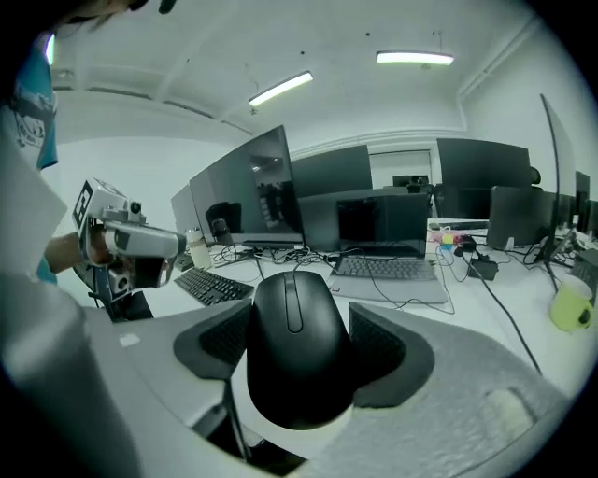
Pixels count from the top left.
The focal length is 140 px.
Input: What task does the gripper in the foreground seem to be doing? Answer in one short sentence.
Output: It seems to be picking up or moving a black computer mouse at a desk.
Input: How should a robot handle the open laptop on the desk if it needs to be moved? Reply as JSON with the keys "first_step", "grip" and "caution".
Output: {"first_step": "clear or unplug any attached cables", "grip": "close the lid gently and support the base from both sides", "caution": "do not lift it by the screen"}
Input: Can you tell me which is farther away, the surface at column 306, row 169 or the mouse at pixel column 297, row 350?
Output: The surface at column 306, row 169
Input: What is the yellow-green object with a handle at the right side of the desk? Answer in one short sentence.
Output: It is a mug.
